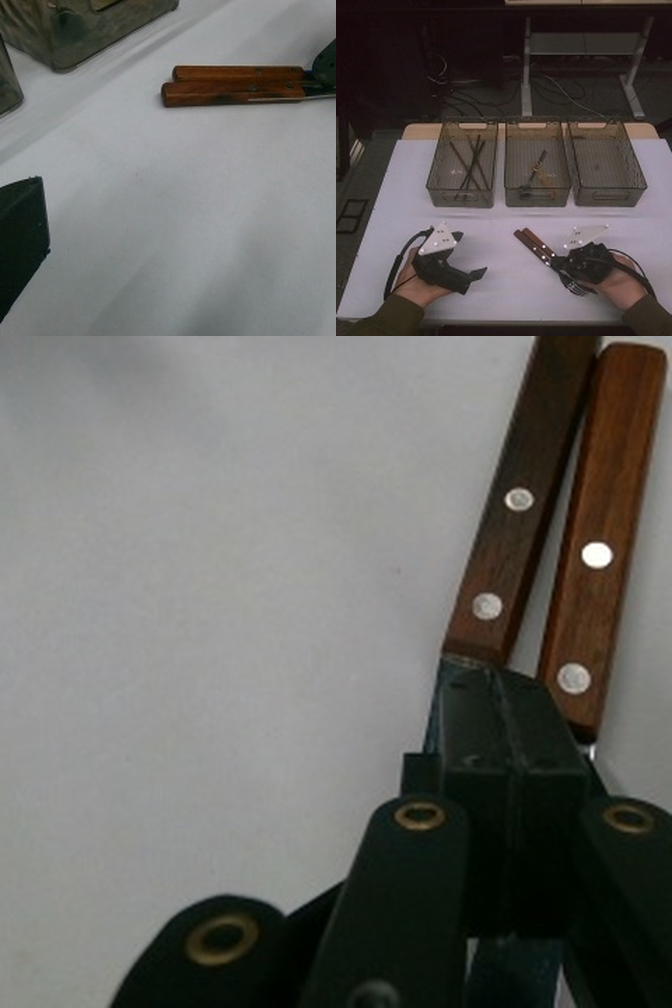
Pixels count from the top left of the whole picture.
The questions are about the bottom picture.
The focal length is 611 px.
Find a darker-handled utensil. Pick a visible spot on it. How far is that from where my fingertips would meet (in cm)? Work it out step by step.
Where the fingertips would meet: at (476, 707), depth ≈ 11.2 cm
Darker-handled utensil: at (522, 519), depth ≈ 12.6 cm
Ahead = object depth − fingertip depth = 12.6 − 11.2 = 1.4 cm
Right of the fingertips ≈ 1.1 cm
Down from the fingertips ≈ -3.8 cm
Distance = √(ahead² + right² + down²) = √(1.4² + 1.1² + (-3.8)²) = 4.2 cm
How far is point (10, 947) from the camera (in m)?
0.105
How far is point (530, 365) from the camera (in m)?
0.143
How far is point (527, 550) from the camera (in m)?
0.123
